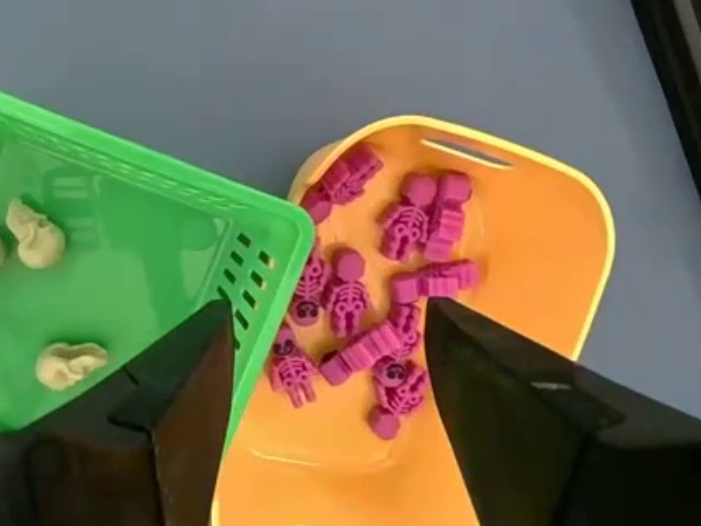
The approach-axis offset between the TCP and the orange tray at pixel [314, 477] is 79 millimetres.
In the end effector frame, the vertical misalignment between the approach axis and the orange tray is 113 millimetres down.
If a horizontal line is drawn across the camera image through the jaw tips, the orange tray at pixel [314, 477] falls below it.
